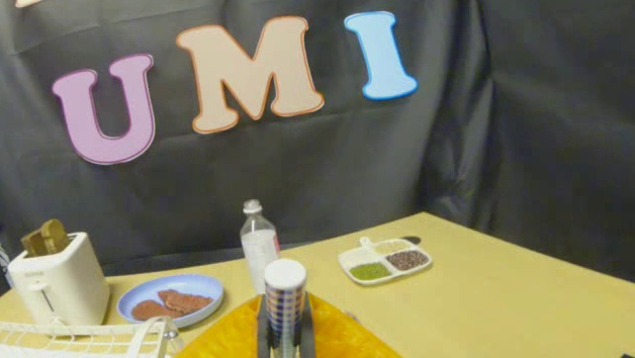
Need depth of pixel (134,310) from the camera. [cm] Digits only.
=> 48
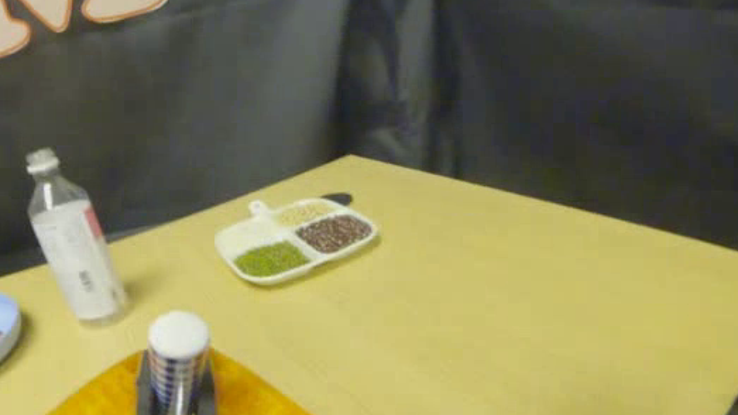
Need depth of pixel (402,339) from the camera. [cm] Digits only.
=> 36
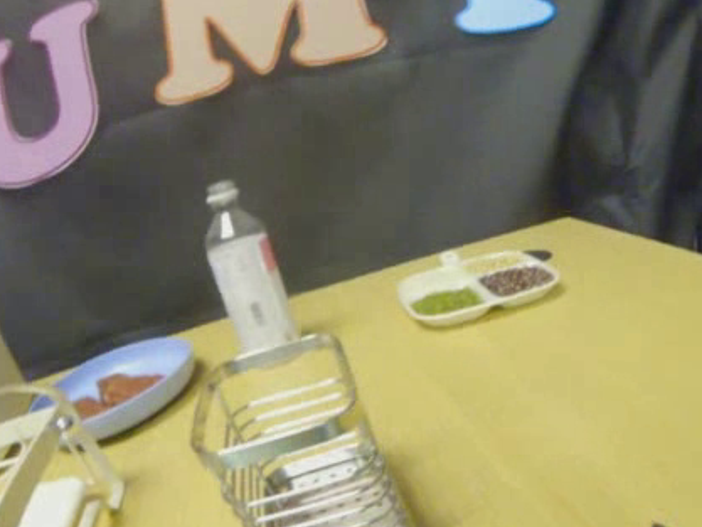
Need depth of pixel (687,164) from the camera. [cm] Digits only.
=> 88
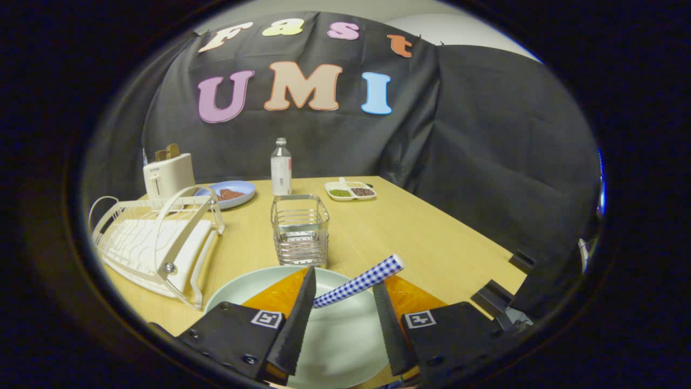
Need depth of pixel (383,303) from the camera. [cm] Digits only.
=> 9
